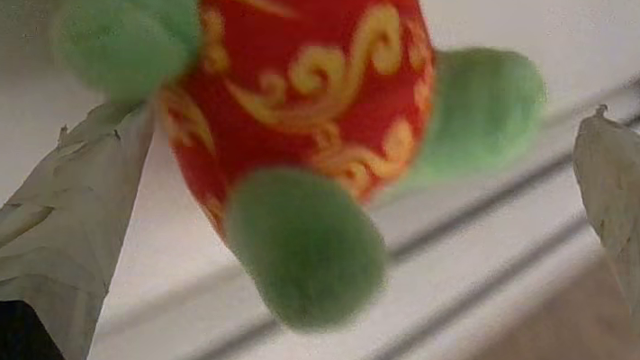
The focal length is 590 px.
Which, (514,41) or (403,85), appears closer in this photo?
(403,85)

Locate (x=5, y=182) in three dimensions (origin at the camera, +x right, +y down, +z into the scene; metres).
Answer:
(-0.087, 0.001, 0.161)

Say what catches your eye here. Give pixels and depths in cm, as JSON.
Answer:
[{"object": "green frog toy", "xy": [294, 85], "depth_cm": 14.5}]

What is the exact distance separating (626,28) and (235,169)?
12.34 inches

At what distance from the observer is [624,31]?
0.360 m

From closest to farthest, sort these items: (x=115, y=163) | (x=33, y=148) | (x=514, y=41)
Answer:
(x=115, y=163), (x=33, y=148), (x=514, y=41)

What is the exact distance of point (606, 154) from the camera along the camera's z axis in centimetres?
12.5

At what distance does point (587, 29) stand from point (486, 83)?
0.210m

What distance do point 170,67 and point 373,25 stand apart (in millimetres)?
52

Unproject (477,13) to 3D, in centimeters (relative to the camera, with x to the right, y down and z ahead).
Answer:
(7.7, -8.2, 28.2)

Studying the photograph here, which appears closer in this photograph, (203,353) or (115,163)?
(115,163)

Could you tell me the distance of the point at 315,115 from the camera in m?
0.148

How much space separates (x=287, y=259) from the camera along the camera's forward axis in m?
0.133

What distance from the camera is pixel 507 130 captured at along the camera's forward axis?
17.2 centimetres

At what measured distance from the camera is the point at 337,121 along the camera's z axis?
149 mm

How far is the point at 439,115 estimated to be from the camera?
0.171 m

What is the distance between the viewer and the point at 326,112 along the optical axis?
0.148m

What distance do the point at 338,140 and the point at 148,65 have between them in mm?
50
